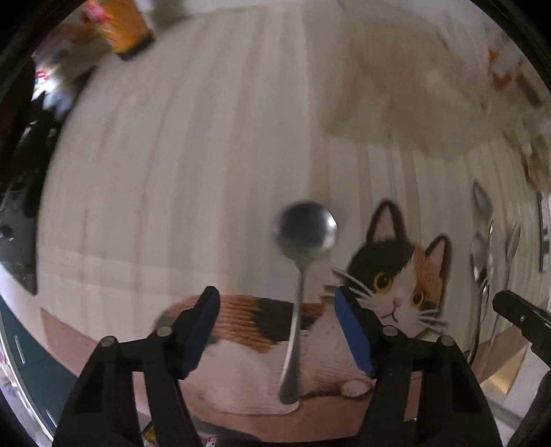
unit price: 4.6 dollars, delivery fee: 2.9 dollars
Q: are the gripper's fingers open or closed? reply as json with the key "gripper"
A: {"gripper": "open"}
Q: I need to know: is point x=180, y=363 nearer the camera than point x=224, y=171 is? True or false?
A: True.
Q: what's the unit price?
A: the unit price is 4.6 dollars.
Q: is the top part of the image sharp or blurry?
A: blurry
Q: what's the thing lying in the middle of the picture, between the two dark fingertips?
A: a metal spoon
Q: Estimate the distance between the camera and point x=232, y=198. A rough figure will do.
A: Approximately 149 mm.
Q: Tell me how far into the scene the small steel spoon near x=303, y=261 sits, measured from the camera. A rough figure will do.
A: Approximately 145 mm.
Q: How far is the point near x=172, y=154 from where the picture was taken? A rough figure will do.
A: Approximately 153 mm.
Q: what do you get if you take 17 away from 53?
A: 36
